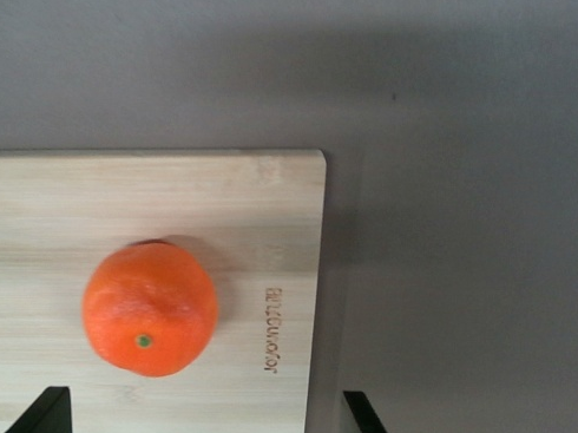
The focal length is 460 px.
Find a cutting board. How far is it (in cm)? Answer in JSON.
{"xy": [1, 237], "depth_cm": 27.4}
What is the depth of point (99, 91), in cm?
24.8
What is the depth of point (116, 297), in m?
0.230
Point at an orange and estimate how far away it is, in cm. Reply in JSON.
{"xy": [149, 302], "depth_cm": 22.8}
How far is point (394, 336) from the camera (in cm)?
31.9
